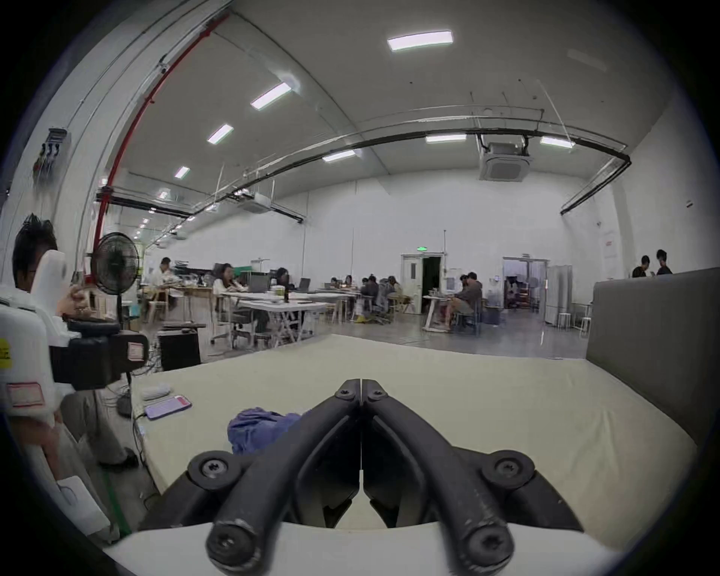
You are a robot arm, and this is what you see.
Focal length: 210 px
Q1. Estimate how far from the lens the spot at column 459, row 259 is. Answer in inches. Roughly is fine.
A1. roughly 258 in

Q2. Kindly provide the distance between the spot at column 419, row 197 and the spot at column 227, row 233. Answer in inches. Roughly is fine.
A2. roughly 373 in

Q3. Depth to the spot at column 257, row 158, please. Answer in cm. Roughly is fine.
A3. roughly 597 cm

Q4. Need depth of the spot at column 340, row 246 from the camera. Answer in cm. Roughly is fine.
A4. roughly 837 cm

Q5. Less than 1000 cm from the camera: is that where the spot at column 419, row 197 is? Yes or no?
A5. yes

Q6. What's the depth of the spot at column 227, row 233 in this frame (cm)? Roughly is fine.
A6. roughly 957 cm

